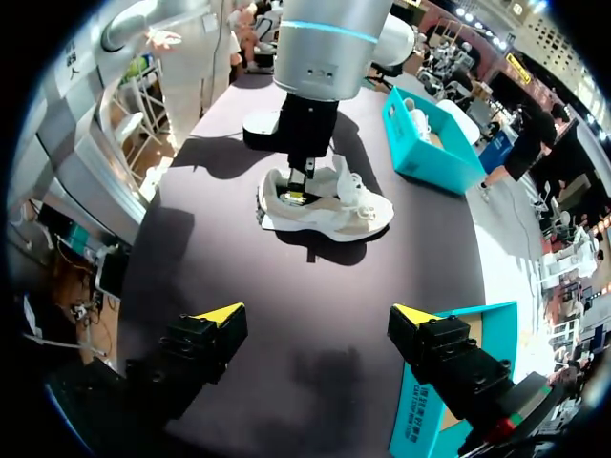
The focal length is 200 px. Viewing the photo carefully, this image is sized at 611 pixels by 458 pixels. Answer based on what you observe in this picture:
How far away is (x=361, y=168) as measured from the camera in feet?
1.736

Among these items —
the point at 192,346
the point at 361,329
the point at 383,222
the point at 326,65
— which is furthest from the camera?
the point at 383,222

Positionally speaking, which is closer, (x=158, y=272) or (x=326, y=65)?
(x=326, y=65)

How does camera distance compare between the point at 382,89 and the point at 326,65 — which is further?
the point at 382,89

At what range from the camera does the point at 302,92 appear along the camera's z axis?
0.155 meters

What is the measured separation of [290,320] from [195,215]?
301 mm

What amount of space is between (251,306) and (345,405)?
0.902ft

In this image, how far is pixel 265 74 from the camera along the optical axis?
0.699 metres

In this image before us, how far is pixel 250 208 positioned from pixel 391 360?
44.5 cm

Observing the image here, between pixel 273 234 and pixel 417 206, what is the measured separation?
39.6 centimetres

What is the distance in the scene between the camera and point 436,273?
44.4cm

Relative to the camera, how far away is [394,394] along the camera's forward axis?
1.010 feet

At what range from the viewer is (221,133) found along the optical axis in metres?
0.494

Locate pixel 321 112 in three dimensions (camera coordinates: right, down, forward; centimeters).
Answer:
(0.2, -13.3, 19.0)

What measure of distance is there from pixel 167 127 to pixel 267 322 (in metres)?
2.174

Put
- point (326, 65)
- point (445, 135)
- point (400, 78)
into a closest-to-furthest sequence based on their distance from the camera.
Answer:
point (326, 65) < point (445, 135) < point (400, 78)

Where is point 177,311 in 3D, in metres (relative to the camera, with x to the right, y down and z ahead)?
(-0.276, 0.150, 0.299)

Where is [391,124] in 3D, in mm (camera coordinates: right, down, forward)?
(252, -381, 590)

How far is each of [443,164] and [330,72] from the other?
503 millimetres

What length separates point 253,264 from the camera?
37.2 centimetres

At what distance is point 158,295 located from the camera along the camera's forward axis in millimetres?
299

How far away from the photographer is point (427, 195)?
21.52 inches
